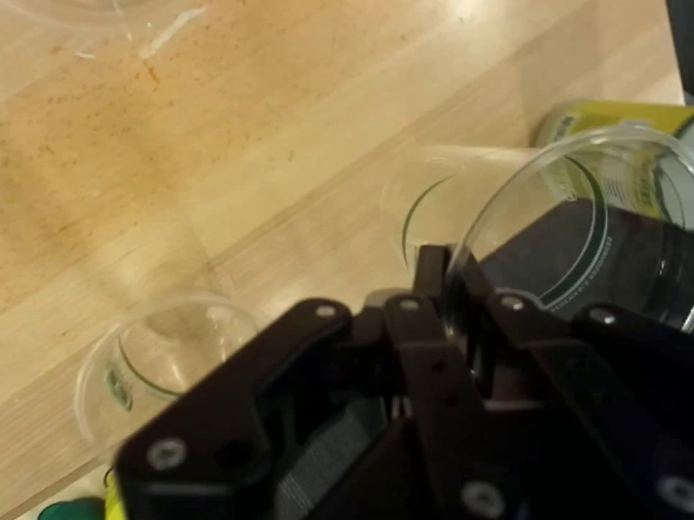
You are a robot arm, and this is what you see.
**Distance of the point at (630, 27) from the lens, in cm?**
37.7 cm

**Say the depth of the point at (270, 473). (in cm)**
8.6 cm

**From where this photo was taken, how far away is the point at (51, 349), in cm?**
31.4 cm

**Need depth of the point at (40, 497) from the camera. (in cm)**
33.7 cm

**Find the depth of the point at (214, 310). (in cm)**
34.1 cm

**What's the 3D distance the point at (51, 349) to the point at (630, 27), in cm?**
43.9 cm

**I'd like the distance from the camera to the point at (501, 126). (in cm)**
36.8 cm

